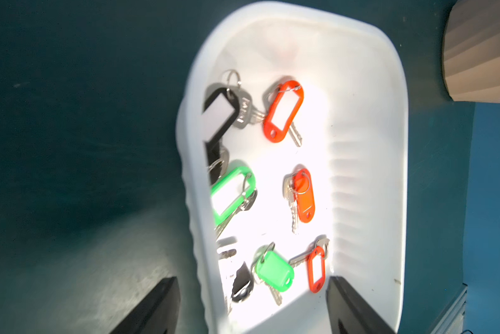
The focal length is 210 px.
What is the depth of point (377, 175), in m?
0.160
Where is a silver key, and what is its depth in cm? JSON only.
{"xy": [247, 204], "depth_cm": 15.9}
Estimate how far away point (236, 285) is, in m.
0.160
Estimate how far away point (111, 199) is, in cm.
11.7
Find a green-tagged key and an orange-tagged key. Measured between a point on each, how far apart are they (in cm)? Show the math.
Green-tagged key: at (229, 196), depth ≈ 14.8 cm
Orange-tagged key: at (287, 102), depth ≈ 16.2 cm
Difference in the image plane ≈ 7.8 cm
Depth difference = 16.2 - 14.8 = 1.4 cm
Distance = sqrt(difference in the image plane^2 + depth difference^2) = sqrt(7.8^2 + 1.4^2) = 7.9 cm
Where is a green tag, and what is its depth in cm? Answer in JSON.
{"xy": [274, 271], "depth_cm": 17.6}
